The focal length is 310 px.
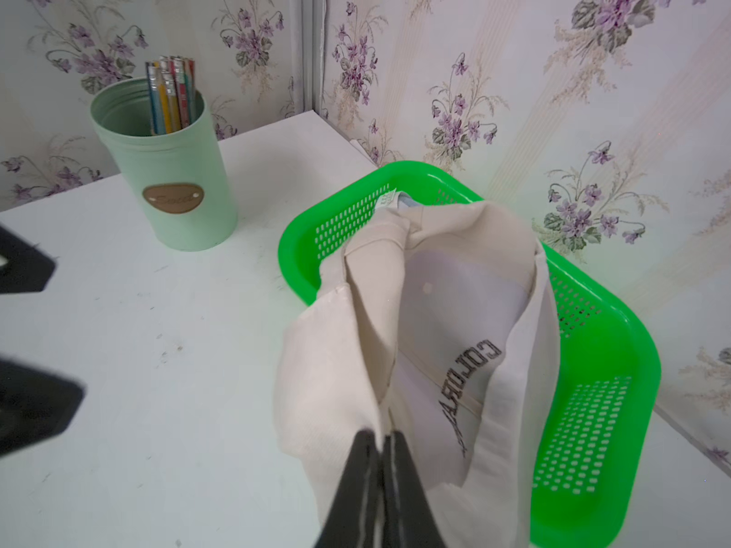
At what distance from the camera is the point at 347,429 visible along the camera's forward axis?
9.5 centimetres

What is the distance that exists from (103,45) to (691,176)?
704 millimetres

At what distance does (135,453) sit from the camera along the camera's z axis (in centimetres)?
28.8

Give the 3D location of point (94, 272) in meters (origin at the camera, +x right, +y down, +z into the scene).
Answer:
(-0.325, -0.002, 0.378)

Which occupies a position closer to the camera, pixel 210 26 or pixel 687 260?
pixel 687 260

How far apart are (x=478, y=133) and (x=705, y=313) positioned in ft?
1.10

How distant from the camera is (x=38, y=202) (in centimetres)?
41.9

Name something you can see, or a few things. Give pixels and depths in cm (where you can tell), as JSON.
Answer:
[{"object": "cream cap", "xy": [340, 360]}, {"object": "green basket", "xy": [634, 360], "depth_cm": 31.4}]

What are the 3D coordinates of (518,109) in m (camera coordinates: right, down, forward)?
(0.196, -0.195, 0.386)

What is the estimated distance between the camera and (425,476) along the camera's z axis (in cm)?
12.6

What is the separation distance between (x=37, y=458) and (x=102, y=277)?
17.9cm

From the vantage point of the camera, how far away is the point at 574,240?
40.2 centimetres

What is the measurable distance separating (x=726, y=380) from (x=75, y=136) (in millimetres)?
892

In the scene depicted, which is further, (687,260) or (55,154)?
(55,154)

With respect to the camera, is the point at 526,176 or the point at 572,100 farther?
the point at 526,176

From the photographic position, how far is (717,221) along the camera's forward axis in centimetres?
29.6

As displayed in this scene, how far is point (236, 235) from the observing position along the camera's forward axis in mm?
438

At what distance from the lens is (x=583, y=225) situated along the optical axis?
0.39 metres
